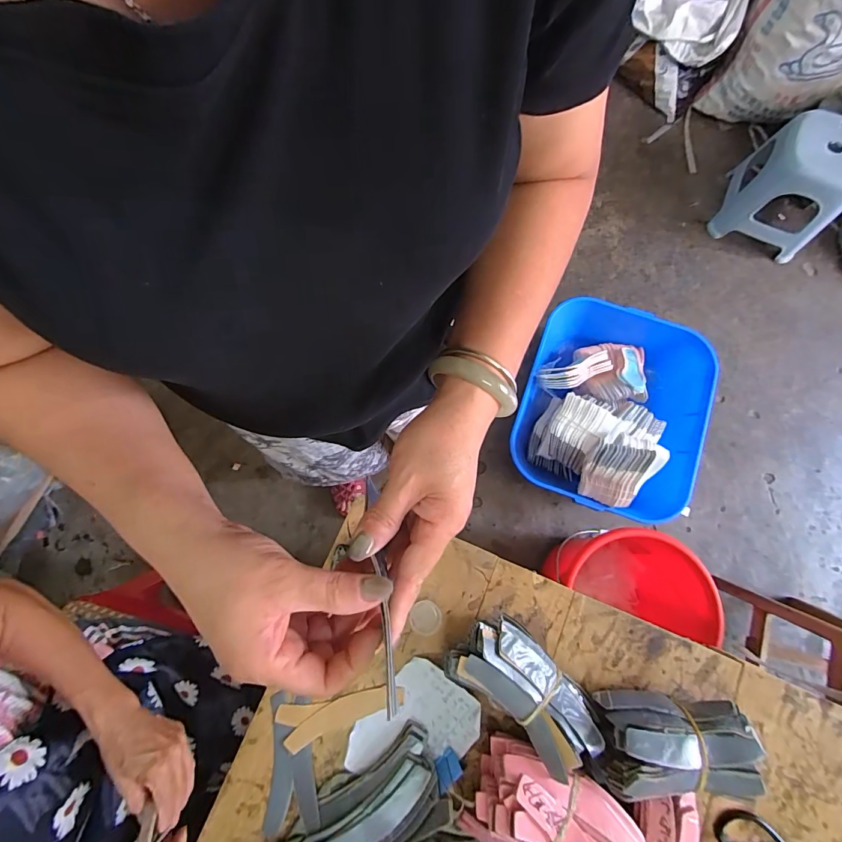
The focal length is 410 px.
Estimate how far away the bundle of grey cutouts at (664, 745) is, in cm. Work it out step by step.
Edges: (588, 759), (763, 758)
Real span ≈ 22.2 cm
Span in pixels = √((763 - 588)² + (759 - 758)²) = 175 px
Depth = focal length · real span / span in pixels = 410 · 22.2 / 175 = 52.0 cm
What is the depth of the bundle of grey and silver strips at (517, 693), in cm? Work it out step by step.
Edges: (472, 629), (602, 754)
Real span ≈ 23.2 cm
Span in pixels = √((602 - 472)² + (754 - 629)²) = 180 px
Depth = focal length · real span / span in pixels = 410 · 23.2 / 180 = 52.8 cm
